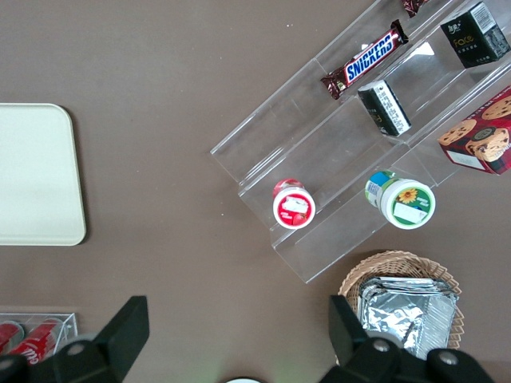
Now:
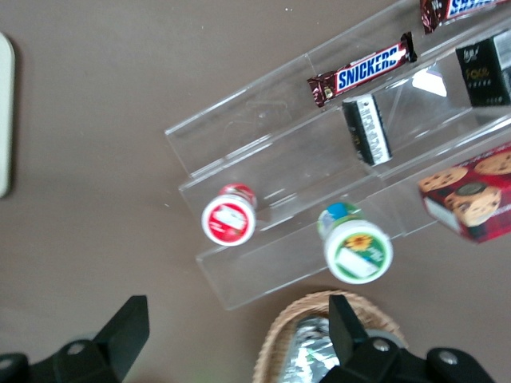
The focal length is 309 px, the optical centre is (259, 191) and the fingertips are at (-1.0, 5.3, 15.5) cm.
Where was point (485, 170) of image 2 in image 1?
[491, 116]
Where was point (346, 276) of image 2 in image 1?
[403, 225]
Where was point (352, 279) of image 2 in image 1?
[409, 226]
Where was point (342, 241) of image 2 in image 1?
[395, 198]
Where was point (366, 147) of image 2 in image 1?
[389, 122]
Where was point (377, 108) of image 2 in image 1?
[390, 89]
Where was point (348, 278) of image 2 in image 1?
[405, 226]
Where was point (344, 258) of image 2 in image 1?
[399, 211]
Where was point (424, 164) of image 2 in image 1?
[437, 125]
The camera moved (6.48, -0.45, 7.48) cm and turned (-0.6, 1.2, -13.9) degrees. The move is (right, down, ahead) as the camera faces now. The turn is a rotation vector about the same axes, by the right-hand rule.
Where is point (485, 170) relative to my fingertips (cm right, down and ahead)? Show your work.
Match in image 1: (491, 116)
Lens distortion: small
With the camera's turn undone = (491, 116) rotated by (0.6, -1.2, 13.9) degrees = (493, 170)
Disparity in x = 493 − 485 = 8 px, too small to triangulate
Estimated depth ≈ 28.2 cm
Right of the camera ≈ 21.0 cm
Down from the camera ≈ -2.0 cm
From the fingertips = (right, down, depth) − fingertips = (21.0, -2.0, 28.2) − (-1.0, 5.3, 15.5) = (22.0, -7.3, 12.7) cm
Between the fingers? no
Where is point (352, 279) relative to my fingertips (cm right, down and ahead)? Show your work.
Match in image 1: (409, 226)
Lens distortion: small
With the camera's turn undone = (409, 226) rotated by (0.6, -1.2, 13.9) degrees = (389, 256)
Disparity in x = 389 − 352 = 37 px
Pixels from centre = 389 − 259 = 130 px
Depth = (focal length × move right − pixels from centre × move ahead) / disparity = (309 × 6.48 − 130 × 7.48) / 37 = (2002.32 − 972.4) / 37 = 1029.92 / 37 = 27.8 cm
Right of the camera = (x − centre x) × depth / focal length = (352 − 259) × 27.8 / 309 = 8.4 cm
Down from the camera = (y − centre y) × depth / focal length = (279 − 191) × 27.8 / 309 = 7.9 cm
From the fingertips = (right, down, depth) − fingertips = (8.4, 7.9, 27.8) − (-1.0, 5.3, 15.5) = (9.4, 2.6, 12.3) cm
Between the fingers? no
